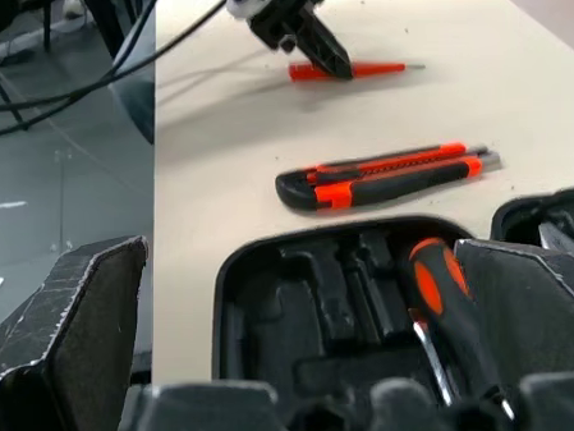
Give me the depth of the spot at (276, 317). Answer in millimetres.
263 millimetres.
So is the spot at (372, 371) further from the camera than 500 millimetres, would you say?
No.
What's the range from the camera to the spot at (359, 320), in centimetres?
25.3 centimetres.
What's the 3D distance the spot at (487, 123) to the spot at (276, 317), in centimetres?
23.4 centimetres.
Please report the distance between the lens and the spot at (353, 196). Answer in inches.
12.8 inches.
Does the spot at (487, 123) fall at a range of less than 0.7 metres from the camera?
Yes.
